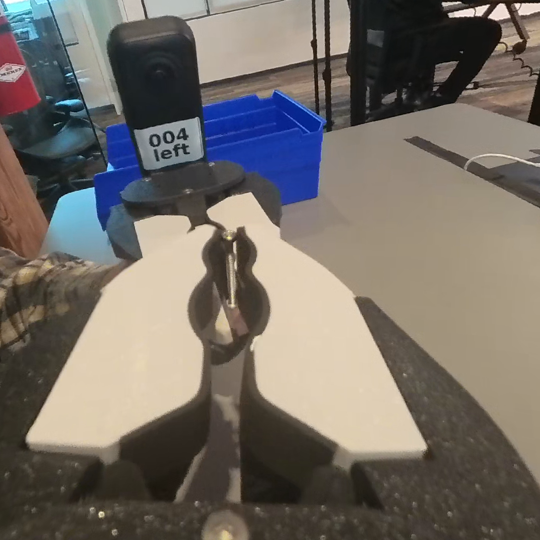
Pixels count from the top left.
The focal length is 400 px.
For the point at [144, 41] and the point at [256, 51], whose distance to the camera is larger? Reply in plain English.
In terms of distance to the camera, between the point at [144, 41] and the point at [256, 51] the larger belongs to the point at [256, 51].

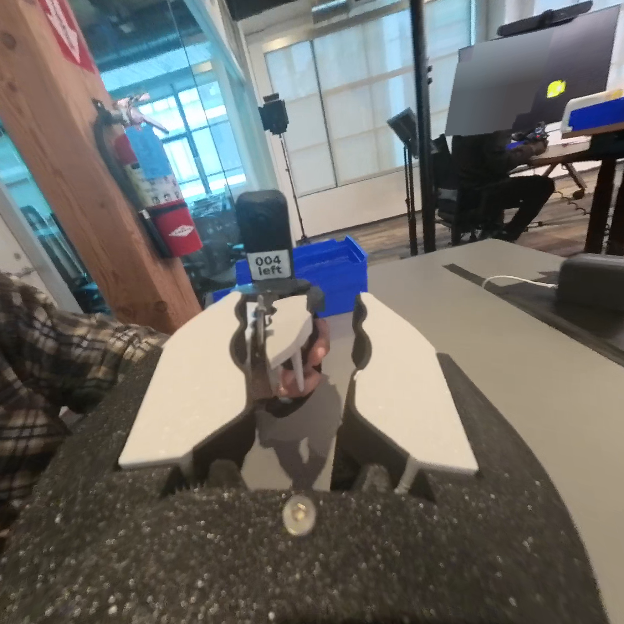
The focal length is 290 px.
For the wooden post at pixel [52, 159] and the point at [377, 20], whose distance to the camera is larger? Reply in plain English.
In terms of distance to the camera, between the wooden post at pixel [52, 159] and the point at [377, 20] the larger belongs to the point at [377, 20].

